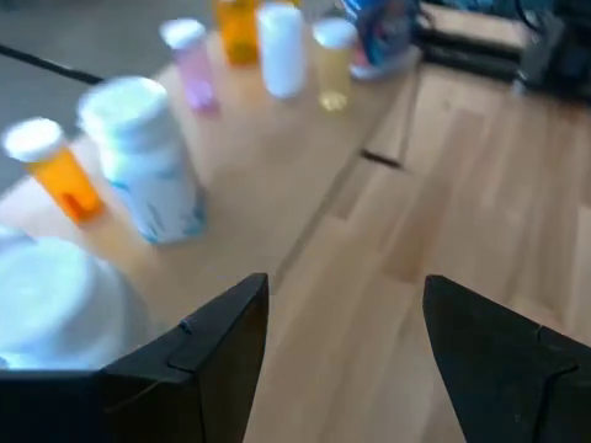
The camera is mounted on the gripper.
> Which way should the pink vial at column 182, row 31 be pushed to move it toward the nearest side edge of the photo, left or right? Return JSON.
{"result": "left"}
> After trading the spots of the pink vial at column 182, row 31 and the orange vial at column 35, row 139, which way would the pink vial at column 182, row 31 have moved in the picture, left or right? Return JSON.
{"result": "left"}
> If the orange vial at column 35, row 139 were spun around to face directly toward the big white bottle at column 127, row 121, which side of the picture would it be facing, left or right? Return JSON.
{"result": "right"}
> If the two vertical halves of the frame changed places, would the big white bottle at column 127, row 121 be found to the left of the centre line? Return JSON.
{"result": "no"}
